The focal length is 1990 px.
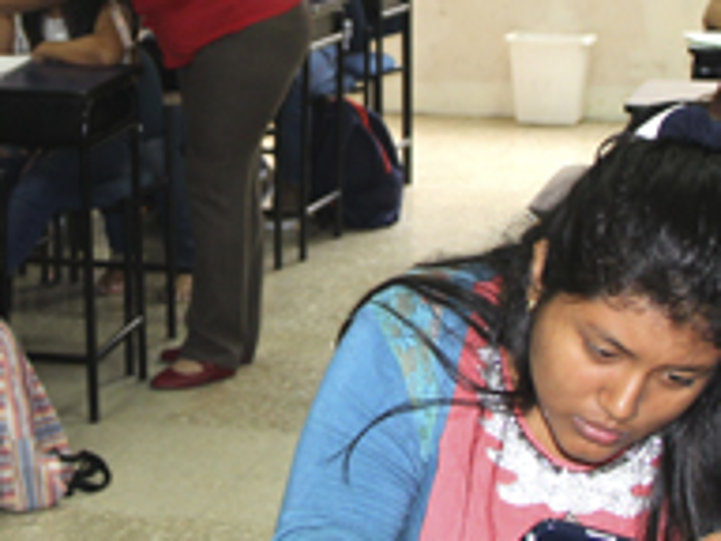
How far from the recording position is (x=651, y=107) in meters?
4.51

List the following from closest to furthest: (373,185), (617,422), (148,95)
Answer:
(617,422) < (148,95) < (373,185)

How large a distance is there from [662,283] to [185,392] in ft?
11.8

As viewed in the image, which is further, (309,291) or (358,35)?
(358,35)

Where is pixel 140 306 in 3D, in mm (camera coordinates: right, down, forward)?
(-583, 95, 5250)

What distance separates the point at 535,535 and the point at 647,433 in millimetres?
222

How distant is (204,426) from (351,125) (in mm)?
2383

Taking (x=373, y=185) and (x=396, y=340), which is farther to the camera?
(x=373, y=185)

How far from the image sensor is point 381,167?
23.3 ft

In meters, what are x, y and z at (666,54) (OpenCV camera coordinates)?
(1.45, -1.03, 9.57)

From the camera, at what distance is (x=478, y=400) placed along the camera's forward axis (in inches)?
70.4

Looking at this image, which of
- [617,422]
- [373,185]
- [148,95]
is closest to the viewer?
[617,422]

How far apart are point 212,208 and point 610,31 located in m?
4.83

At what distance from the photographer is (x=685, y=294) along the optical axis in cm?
159

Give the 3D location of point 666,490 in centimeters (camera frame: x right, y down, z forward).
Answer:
(27, 20, 178)

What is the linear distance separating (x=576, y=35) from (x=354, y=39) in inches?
100

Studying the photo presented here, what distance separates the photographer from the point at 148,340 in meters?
5.61

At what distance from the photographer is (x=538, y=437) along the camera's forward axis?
1791mm

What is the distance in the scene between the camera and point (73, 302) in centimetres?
597

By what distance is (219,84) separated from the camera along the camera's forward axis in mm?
5158

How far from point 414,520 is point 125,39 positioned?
369cm

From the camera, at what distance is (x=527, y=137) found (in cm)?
932
